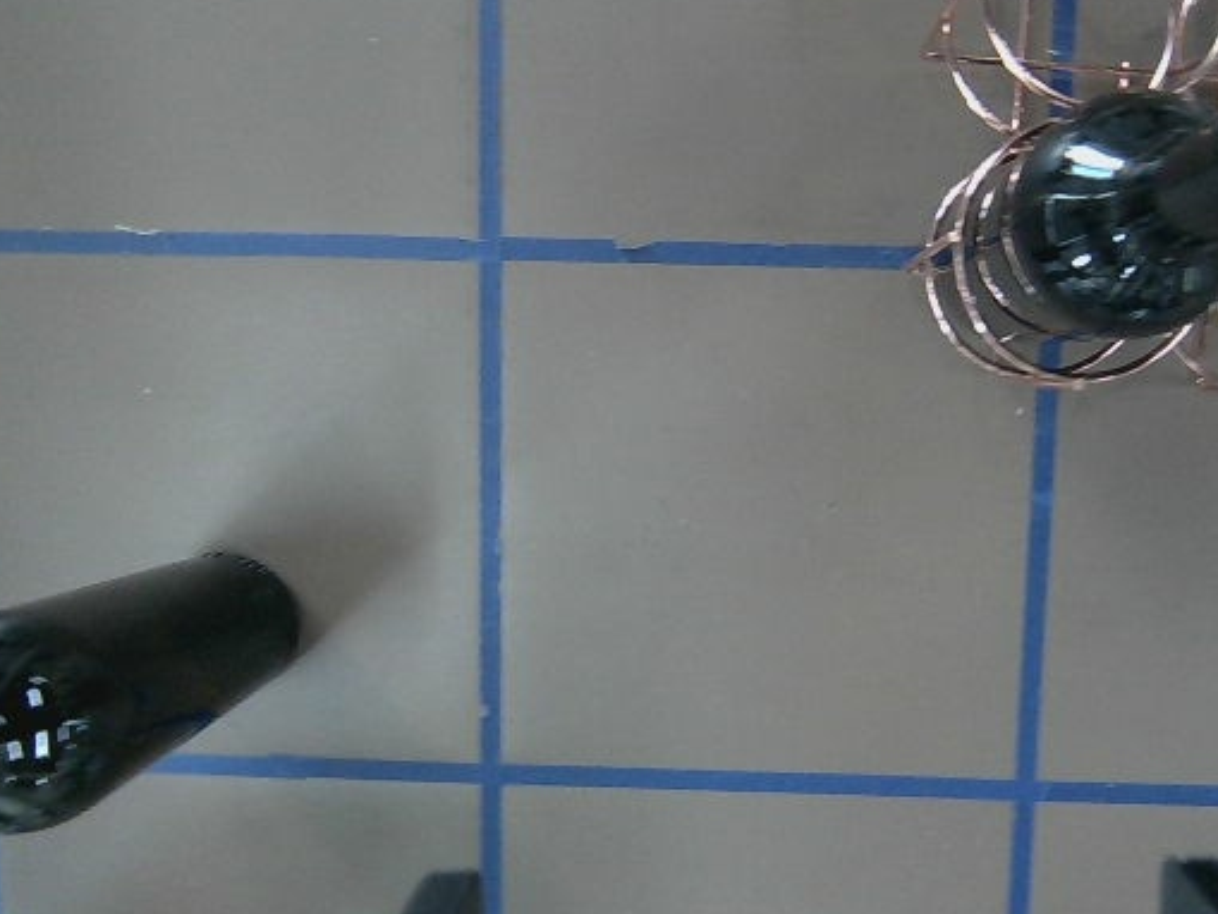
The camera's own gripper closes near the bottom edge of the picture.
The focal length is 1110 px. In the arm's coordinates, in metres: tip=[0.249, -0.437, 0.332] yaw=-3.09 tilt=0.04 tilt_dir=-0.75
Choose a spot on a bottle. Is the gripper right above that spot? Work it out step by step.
Bottle: at (87, 683)
Going straight down, the gripper lands at: (785, 564)
Error right in the image: about -0.222 m
Error up in the image: about -0.013 m
Image right, in the arm's axes = (cos(yaw), sin(yaw)) = (cos(-3.09), sin(-3.09)) = (-0.999, -0.052)
Image up, in the arm's axes = (-sin(yaw), cos(yaw)) = (0.052, -0.999)
Move = error right * image right + error up * image up = -0.222 * (-0.999, -0.052) + (-0.013) * (0.052, -0.999) = (0.221, 0.025) m
Target = tip + move = (0.249, -0.437) + (0.221, 0.025) = (0.470, -0.412) m
Distance to move = sqrt(0.221^2 + 0.025^2) = 0.222 m
Lined up (within 0.02 m)? 0.222 >= 0.02, so no
